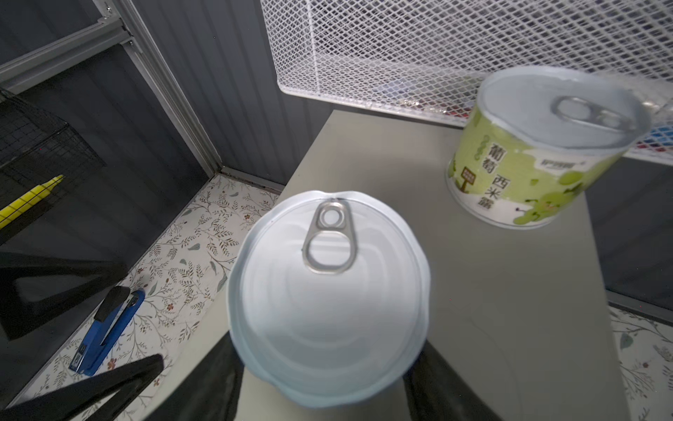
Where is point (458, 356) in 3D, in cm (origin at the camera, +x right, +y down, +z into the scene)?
(6.9, 7.2, 12.1)

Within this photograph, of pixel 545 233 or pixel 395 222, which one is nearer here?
pixel 395 222

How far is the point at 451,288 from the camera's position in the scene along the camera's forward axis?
0.140 meters

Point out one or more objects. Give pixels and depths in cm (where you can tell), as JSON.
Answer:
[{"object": "pale blue can", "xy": [328, 291]}, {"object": "green can", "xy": [528, 153], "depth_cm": 11.7}]

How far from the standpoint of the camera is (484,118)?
0.130m

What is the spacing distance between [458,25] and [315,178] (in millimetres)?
150

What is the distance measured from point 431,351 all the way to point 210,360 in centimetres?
7.3

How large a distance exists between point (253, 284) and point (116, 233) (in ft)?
2.263

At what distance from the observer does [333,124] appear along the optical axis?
0.240 m

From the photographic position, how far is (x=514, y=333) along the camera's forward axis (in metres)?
0.123

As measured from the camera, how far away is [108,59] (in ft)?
1.574

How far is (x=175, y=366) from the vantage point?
132 millimetres

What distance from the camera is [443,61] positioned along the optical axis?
194 mm

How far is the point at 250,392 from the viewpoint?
0.122 meters

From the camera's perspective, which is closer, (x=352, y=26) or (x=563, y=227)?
(x=563, y=227)

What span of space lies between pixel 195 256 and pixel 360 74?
0.545m

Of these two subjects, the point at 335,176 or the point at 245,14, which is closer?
the point at 335,176

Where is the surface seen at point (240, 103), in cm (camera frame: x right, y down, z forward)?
(-19.0, -21.5, 53.5)
